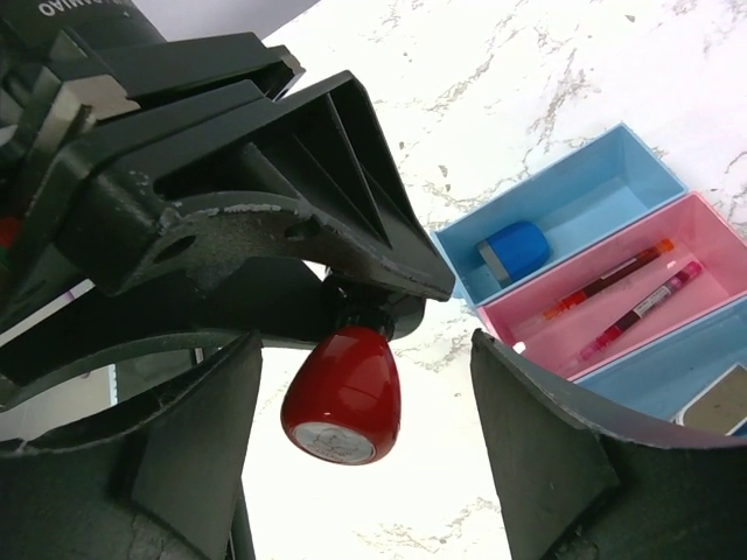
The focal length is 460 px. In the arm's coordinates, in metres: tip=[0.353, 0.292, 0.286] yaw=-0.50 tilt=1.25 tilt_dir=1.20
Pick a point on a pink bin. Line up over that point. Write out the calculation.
Pink bin: pixel (704, 238)
Spot straight below the gripper: (365, 344)
Offset right in the image ≈ 0.174 m
Offset up in the image ≈ 0.109 m
Image right, in the arm's axes = (cos(yaw), sin(yaw)) = (cos(-0.50), sin(-0.50)) = (0.878, -0.479)
Image up, in the arm's axes = (-sin(yaw), cos(yaw)) = (0.479, 0.878)
Move = offset right * image right + offset up * image up = 0.174 * (0.878, -0.479) + 0.109 * (0.479, 0.878) = (0.205, 0.012) m
Goal = tip + move = (0.353, 0.292) + (0.205, 0.012) = (0.558, 0.304) m
Length of the move = sqrt(0.205^2 + 0.012^2) = 0.205 m
Already lined up (within 0.02 m)? 0.205 >= 0.02, so no
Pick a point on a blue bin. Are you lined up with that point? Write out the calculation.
Blue bin: pixel (611, 183)
Spot straight below the gripper: (365, 344)
Offset right in the image ≈ 0.128 m
Offset up in the image ≈ 0.184 m
Image right, in the arm's axes = (cos(yaw), sin(yaw)) = (cos(-0.50), sin(-0.50)) = (0.878, -0.479)
Image up, in the arm's axes = (-sin(yaw), cos(yaw)) = (0.479, 0.878)
Move = offset right * image right + offset up * image up = 0.128 * (0.878, -0.479) + 0.184 * (0.479, 0.878) = (0.201, 0.100) m
Goal = tip + move = (0.353, 0.292) + (0.201, 0.100) = (0.554, 0.392) m
Length of the move = sqrt(0.201^2 + 0.100^2) = 0.225 m
Lined up (within 0.02 m)? 0.225 >= 0.02, so no
